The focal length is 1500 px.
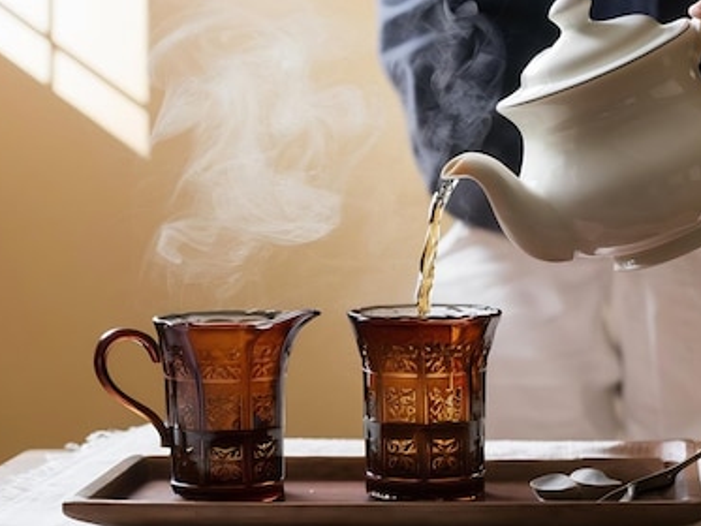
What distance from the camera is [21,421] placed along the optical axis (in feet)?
10.7

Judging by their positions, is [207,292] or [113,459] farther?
[207,292]

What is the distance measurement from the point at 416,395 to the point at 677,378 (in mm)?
796

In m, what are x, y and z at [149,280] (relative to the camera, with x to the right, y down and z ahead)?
(-0.43, 0.04, 3.21)

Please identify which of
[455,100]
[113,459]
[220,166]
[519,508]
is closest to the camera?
[519,508]

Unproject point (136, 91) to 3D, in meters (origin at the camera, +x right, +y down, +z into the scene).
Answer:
(-0.45, -0.36, 3.20)

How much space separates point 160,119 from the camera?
320cm

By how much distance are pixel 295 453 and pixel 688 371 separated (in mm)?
629

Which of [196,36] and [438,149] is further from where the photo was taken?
[196,36]

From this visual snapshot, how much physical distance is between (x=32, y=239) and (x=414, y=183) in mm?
817

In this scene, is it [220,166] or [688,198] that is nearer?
[688,198]

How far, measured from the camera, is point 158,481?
1.27 m

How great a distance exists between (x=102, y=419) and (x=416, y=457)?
7.30ft

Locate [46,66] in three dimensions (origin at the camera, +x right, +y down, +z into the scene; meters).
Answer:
(-0.64, -0.42, 3.22)

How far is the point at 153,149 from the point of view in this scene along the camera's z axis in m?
3.21

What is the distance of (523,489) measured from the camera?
1.20 metres

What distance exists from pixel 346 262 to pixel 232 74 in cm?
48

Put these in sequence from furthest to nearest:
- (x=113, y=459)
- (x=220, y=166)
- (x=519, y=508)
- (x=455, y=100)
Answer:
(x=220, y=166)
(x=455, y=100)
(x=113, y=459)
(x=519, y=508)

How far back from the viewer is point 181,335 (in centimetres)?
114

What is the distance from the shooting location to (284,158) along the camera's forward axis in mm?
3332

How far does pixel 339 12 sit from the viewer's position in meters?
3.23

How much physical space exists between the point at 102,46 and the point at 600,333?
65.7 inches

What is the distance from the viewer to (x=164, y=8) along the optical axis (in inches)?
126
